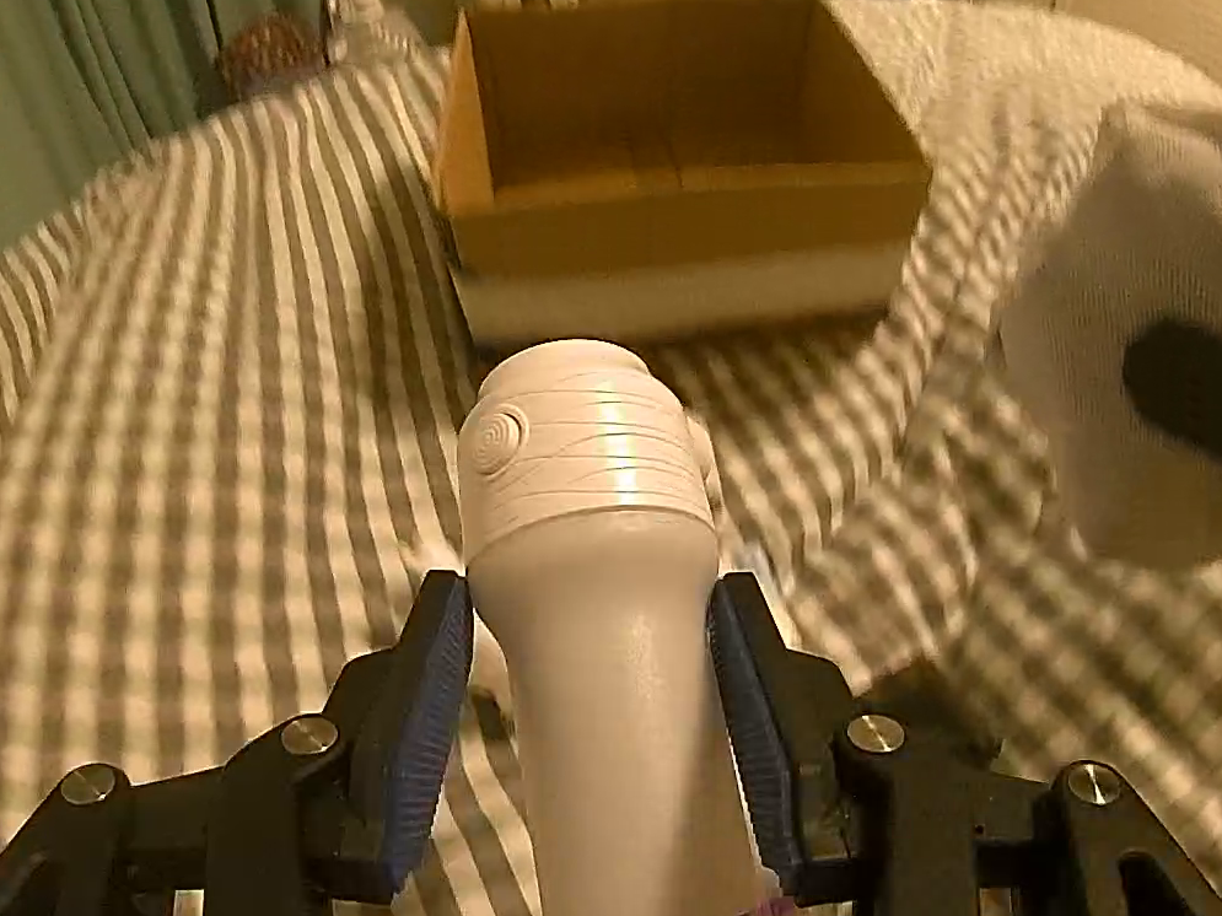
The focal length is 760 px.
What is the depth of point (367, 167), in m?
0.43
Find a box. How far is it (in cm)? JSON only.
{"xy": [681, 162], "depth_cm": 44.4}
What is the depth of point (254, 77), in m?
1.85
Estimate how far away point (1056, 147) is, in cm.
38.8
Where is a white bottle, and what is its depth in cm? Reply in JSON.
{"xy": [592, 539], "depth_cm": 9.9}
